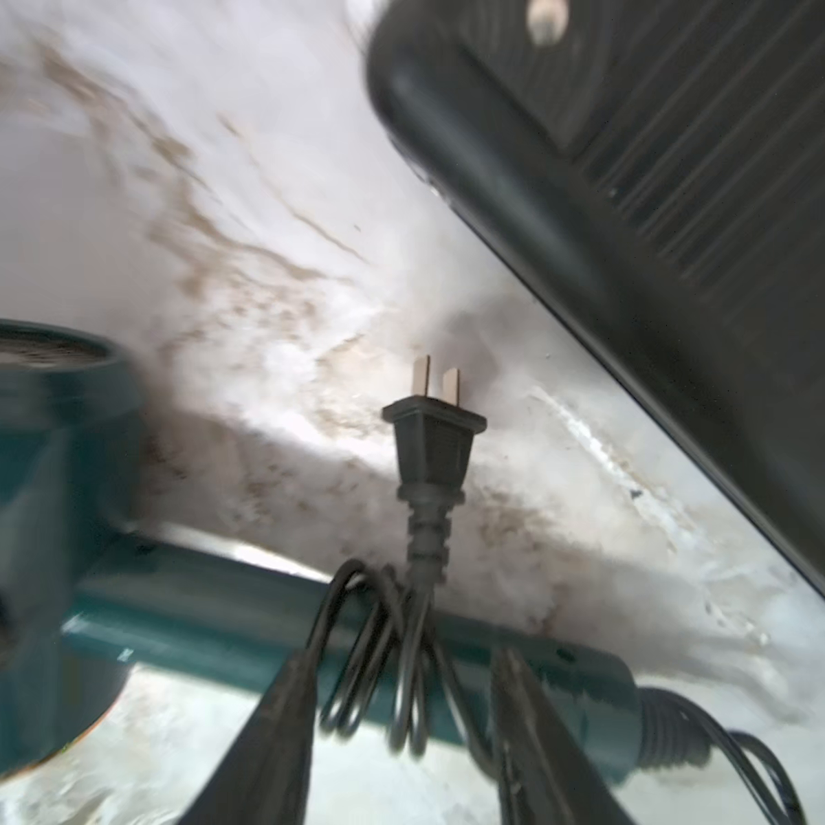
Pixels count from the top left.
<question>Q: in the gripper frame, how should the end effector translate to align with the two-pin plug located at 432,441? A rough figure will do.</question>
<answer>right: 0 in / up: 1 in</answer>
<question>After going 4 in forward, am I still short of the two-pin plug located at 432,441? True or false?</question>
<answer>false</answer>
